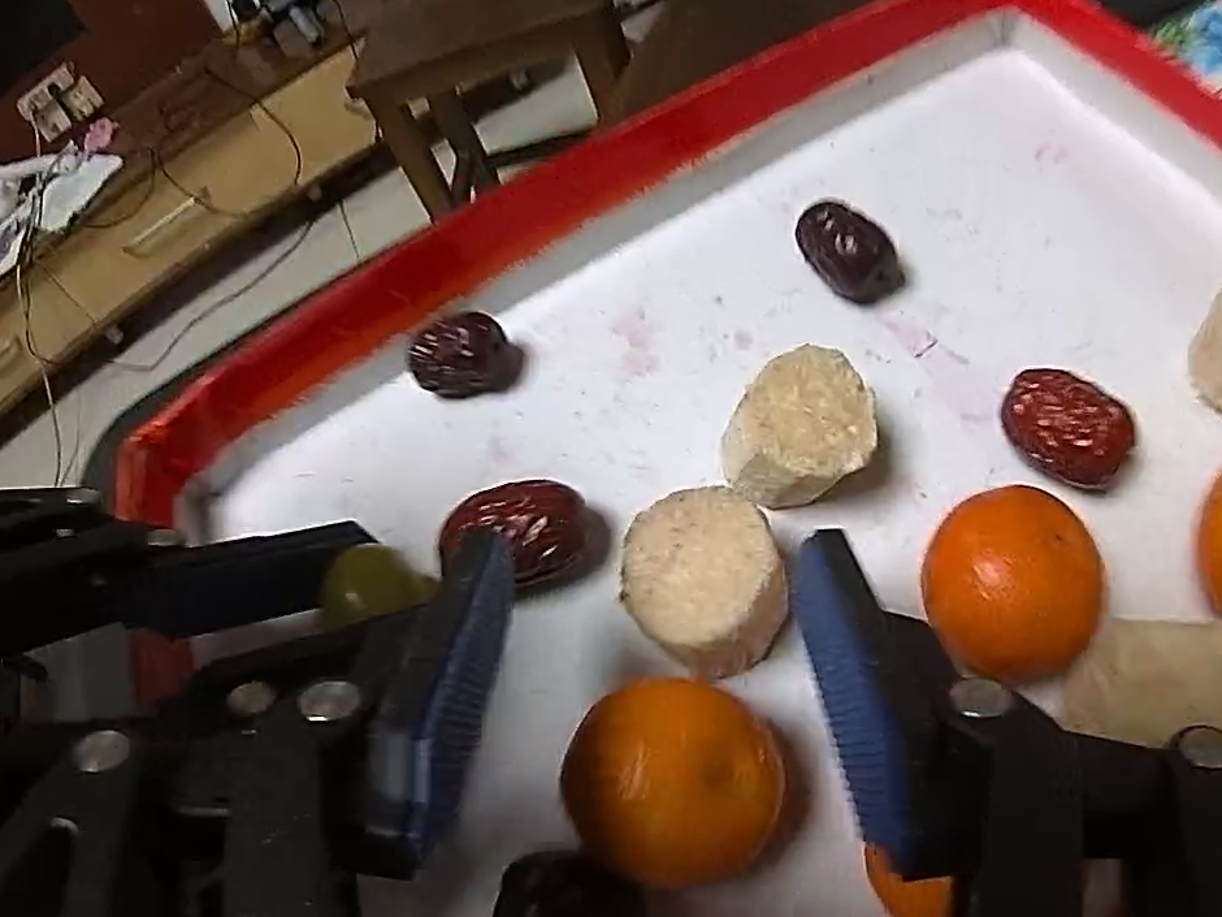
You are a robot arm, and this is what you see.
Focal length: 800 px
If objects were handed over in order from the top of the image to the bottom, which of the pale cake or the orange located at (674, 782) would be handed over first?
the pale cake

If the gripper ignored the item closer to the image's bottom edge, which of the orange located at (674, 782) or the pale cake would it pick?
the pale cake

